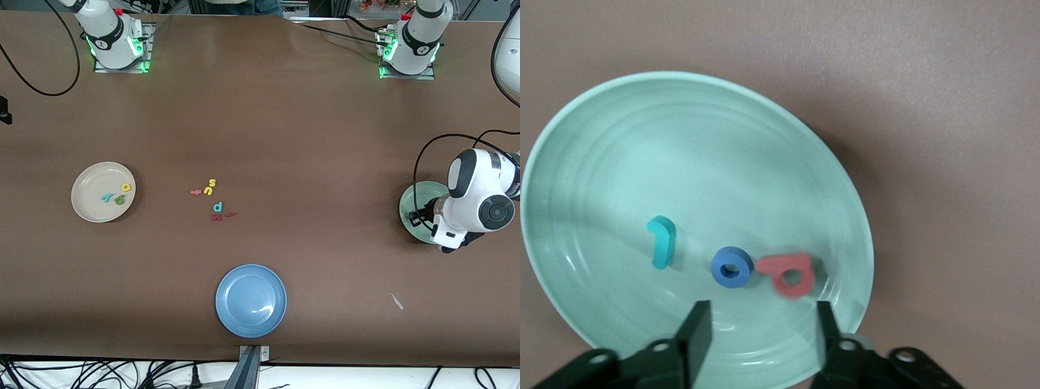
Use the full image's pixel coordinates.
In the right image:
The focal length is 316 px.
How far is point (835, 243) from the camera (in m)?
0.17
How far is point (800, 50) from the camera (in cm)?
15.3
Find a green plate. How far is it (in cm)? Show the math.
Location: (616, 129)
Edges: (528, 160), (869, 298)
Apparent span = √((869 − 528)² + (298 − 160)²) = 368 px
Physical span ≈ 19.1 cm
Depth = focal length × physical span ÷ apparent span = 316 × 19.1 ÷ 368 = 16.4 cm
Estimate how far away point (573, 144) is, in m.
0.17
